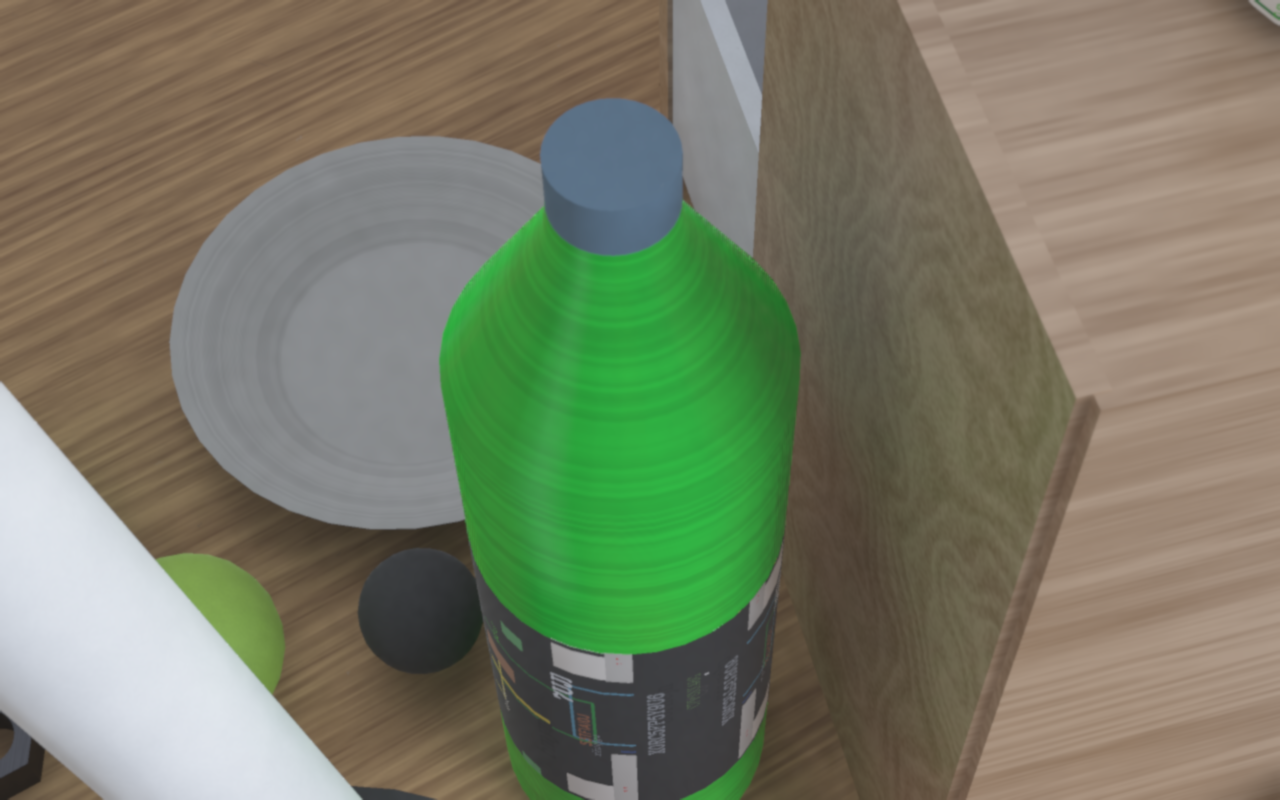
Roughly how far is the ball at x=420, y=611 from the plate at x=344, y=324 in the actual scene? Use a full sentence. Answer: Between the ball at x=420, y=611 and the plate at x=344, y=324, the distance is 14.9 cm.
Identify whichever of the plate at x=344, y=324 and the ball at x=420, y=611 lies farther from the camera. Use a full sentence. Answer: Checking the plate at x=344, y=324 against the ball at x=420, y=611, the farther from the camera turns out to be the plate.
Range to the bottle at x=624, y=472? Tell me briefly. Answer: The depth at the bottle at x=624, y=472 is 46.4 cm.
Work out how far the spot at x=560, y=262 is from the bottle at x=624, y=472. Use a full sentence. Answer: Going straight from the spot at x=560, y=262 to the bottle at x=624, y=472 covers 5.4 cm.
